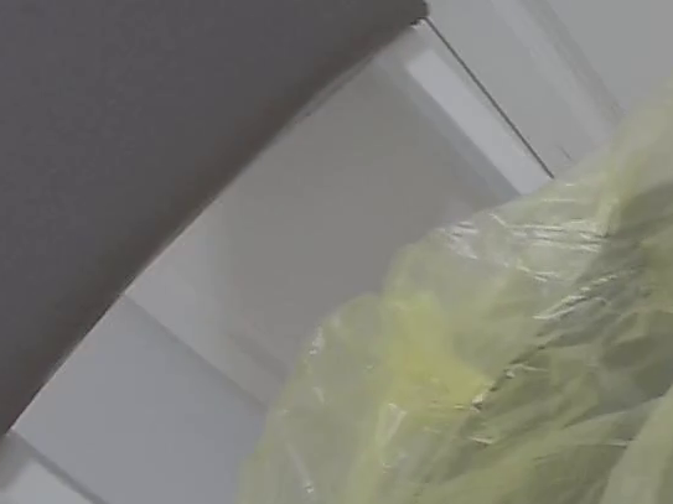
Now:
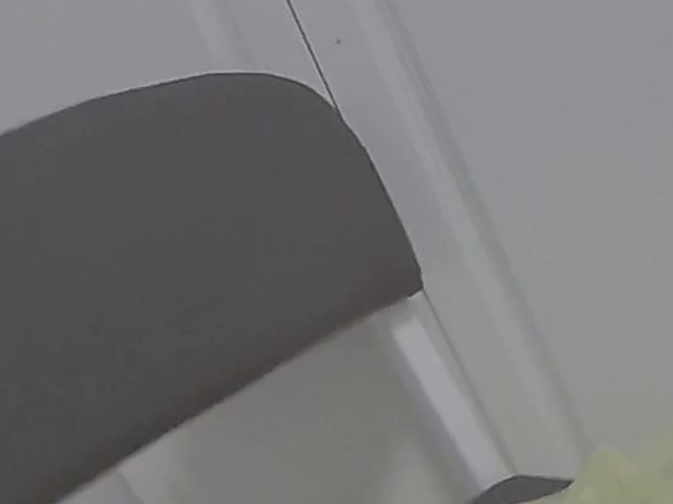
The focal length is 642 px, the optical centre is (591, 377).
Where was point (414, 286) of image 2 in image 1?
[418, 13]
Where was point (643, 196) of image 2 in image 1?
out of view
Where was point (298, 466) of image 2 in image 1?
[346, 265]
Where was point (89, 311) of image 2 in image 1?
[52, 117]
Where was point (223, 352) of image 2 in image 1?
[215, 121]
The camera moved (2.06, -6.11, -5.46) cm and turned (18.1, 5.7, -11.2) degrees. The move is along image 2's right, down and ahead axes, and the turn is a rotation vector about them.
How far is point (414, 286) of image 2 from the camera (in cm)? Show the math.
Same point in image 1: (418, 13)
Lens distortion: too large to triangulate
Depth ≈ 46.0 cm
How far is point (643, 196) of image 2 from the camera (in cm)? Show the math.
Same point in image 1: out of view, so can't triangulate
Depth ≈ 50.4 cm
